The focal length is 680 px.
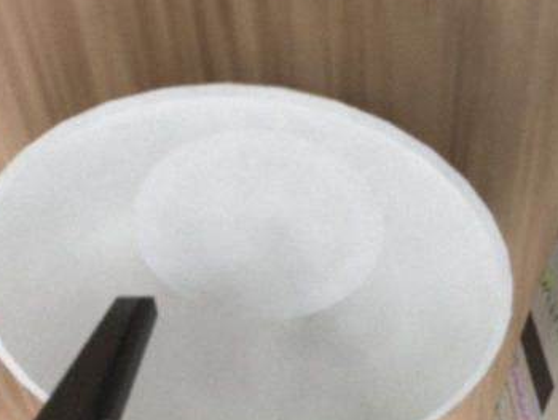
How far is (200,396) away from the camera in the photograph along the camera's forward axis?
0.234 metres

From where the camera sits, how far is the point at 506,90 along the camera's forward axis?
181 mm

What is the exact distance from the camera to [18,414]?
0.283 metres

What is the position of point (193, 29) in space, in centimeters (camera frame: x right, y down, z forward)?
(-2.2, -4.7, 17.7)

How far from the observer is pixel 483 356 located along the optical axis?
0.191 metres

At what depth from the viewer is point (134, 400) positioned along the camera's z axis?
22.7 cm

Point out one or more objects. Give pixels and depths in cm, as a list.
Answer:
- bowl (247, 272): 22.4 cm

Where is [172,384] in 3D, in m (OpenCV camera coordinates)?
(-0.034, 0.056, 0.233)

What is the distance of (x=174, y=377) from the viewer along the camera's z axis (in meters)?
0.233

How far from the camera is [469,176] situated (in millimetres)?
199

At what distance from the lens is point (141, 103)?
0.147m
